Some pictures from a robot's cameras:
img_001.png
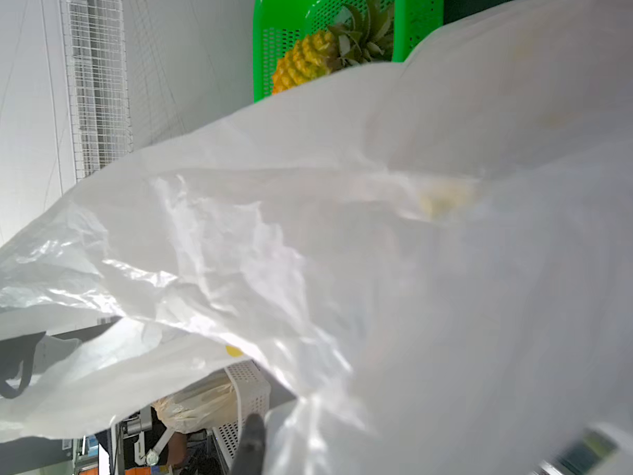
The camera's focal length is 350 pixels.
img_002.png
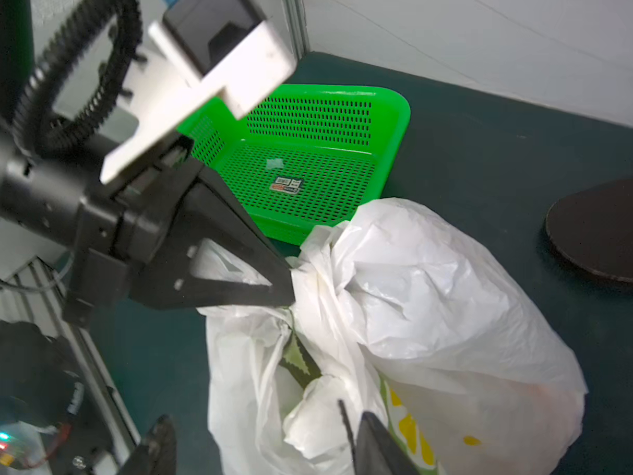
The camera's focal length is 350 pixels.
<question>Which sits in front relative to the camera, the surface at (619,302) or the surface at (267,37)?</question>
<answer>The surface at (267,37)</answer>
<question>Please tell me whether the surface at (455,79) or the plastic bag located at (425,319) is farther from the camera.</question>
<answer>The surface at (455,79)</answer>
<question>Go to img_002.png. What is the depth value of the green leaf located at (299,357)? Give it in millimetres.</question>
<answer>198 mm</answer>
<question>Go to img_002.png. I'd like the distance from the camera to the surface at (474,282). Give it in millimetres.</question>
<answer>196 mm</answer>
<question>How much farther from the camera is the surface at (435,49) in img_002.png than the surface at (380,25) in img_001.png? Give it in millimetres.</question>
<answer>243 mm</answer>
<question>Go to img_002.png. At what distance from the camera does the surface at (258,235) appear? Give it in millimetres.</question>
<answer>185 mm</answer>
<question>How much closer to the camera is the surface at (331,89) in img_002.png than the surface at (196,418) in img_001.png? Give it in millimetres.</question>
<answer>360 mm</answer>
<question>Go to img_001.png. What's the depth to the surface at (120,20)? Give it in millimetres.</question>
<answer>594 mm</answer>
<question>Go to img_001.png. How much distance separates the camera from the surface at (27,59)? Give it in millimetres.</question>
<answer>547 mm</answer>
